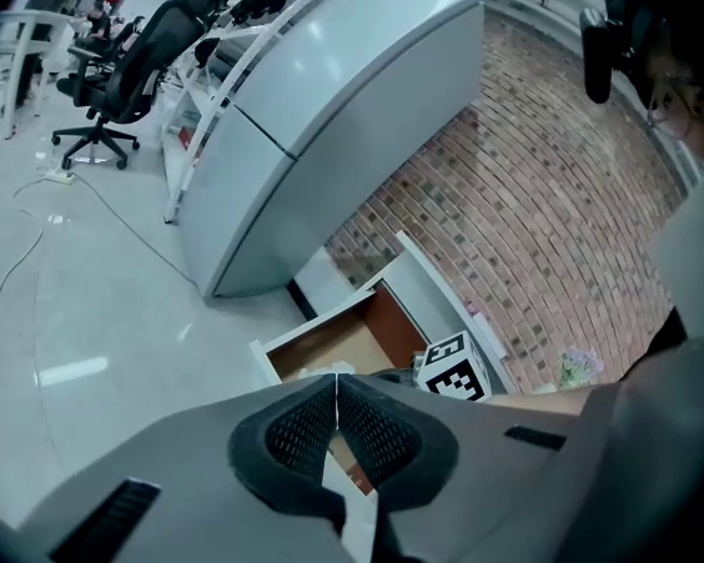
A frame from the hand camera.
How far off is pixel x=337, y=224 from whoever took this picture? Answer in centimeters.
About 94.8 centimeters from the camera.
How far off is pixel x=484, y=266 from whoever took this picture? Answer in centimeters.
About 79.4 centimeters from the camera.
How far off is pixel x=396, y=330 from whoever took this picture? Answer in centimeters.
About 43.5 centimeters from the camera.
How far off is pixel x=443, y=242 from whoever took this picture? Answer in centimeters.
About 86.1 centimeters from the camera.
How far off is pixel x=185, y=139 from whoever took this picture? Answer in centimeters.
About 92.4 centimeters from the camera.
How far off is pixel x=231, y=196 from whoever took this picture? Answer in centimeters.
About 51.8 centimeters from the camera.
